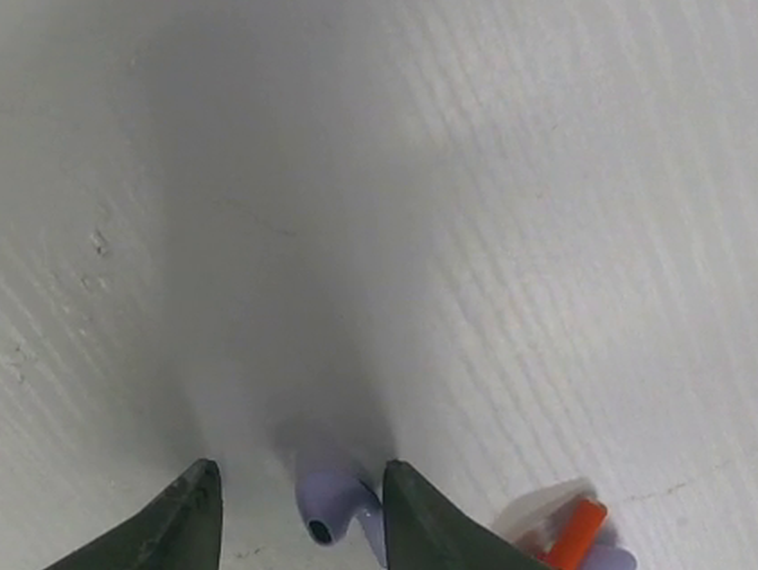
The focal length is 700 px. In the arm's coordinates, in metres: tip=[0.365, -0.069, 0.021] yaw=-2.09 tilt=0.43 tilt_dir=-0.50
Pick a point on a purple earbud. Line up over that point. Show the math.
Purple earbud: pixel (333, 498)
Spot straight below the gripper: (303, 467)
Offset right in the picture ≈ 0.006 m
Offset up in the picture ≈ -0.007 m
Picture right, in the arm's axes = (cos(yaw), sin(yaw)) = (cos(-2.09), sin(-2.09)) = (-0.496, -0.868)
Picture up, in the arm's axes = (-sin(yaw), cos(yaw)) = (0.868, -0.496)
Move = offset right × picture right + offset up × picture up = 0.006 × (-0.496, -0.868) + (-0.007) × (0.868, -0.496) = (-0.009, -0.002) m
Target = tip + move = (0.365, -0.069) + (-0.009, -0.002) = (0.356, -0.071) m
Length of the move = √((-0.009)² + (-0.002)²) = 0.009 m
Lined up already (within 0.02 m)? 0.009 < 0.02, so yes
